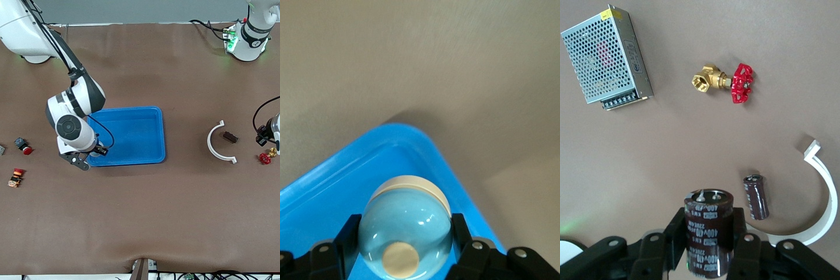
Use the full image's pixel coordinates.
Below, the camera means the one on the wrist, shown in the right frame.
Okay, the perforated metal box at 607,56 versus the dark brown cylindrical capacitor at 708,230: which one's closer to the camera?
The dark brown cylindrical capacitor
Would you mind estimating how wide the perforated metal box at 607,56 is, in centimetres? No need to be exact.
11 centimetres
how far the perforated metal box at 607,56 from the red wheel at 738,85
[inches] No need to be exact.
8 inches
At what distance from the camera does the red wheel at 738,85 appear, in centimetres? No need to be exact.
28 centimetres
